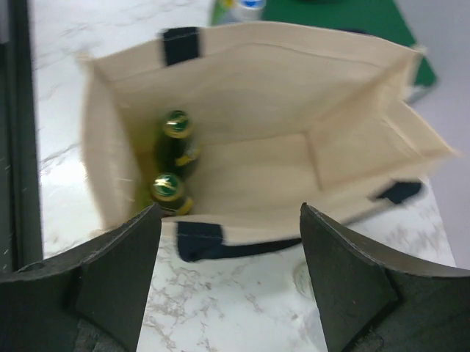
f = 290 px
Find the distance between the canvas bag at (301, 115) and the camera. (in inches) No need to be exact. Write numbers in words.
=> Seventeen inches.
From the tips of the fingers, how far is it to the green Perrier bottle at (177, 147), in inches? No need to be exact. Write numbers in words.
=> Eight inches.
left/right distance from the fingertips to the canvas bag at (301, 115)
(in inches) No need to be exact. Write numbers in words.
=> Right: four inches.
